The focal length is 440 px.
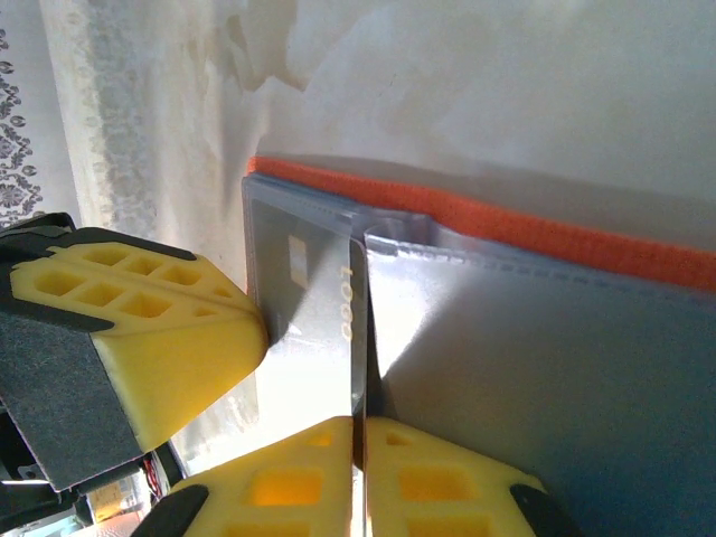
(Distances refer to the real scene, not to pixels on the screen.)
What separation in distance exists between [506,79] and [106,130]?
32.2cm

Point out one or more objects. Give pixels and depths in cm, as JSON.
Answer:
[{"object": "grey credit card", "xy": [301, 302], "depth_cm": 10.7}]

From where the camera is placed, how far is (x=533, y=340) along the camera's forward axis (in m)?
0.06

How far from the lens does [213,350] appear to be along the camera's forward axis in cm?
11.4

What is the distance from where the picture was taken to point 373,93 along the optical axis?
0.08 metres

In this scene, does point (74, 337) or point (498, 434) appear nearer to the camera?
point (498, 434)

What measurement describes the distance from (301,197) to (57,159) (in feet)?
2.02

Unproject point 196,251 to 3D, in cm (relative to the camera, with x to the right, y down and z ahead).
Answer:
(-7.2, -1.0, 19.4)

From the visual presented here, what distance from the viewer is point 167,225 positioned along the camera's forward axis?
8.87 inches

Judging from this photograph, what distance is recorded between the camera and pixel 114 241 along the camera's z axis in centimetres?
14.0

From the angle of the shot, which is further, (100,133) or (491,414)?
(100,133)

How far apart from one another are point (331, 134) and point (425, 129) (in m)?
0.03

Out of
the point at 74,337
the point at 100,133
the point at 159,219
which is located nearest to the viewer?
the point at 74,337

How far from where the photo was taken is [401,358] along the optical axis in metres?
0.08

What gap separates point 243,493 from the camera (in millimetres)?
63

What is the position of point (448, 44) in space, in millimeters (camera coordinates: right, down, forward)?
(14, -36, 69)

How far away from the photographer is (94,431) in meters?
0.11
